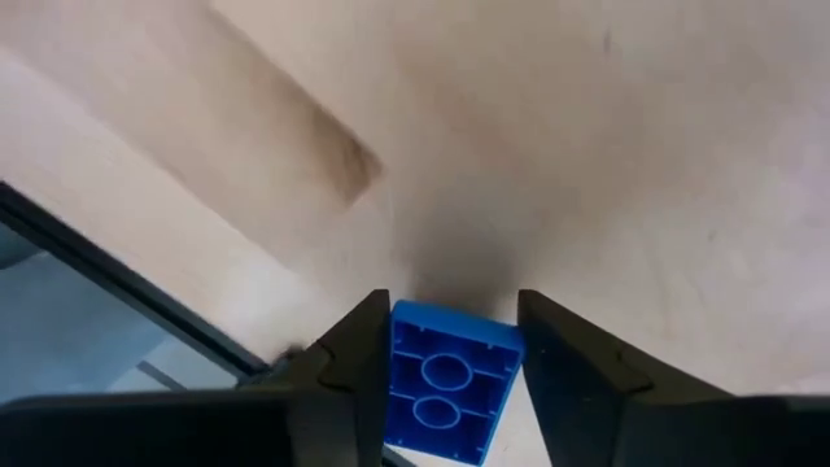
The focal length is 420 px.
Input: Estimate the vertical offset, in the end effector's frame, from the end-effector axis to the blue brick at (446, 380).
Output: Should be 0.013 meters down.
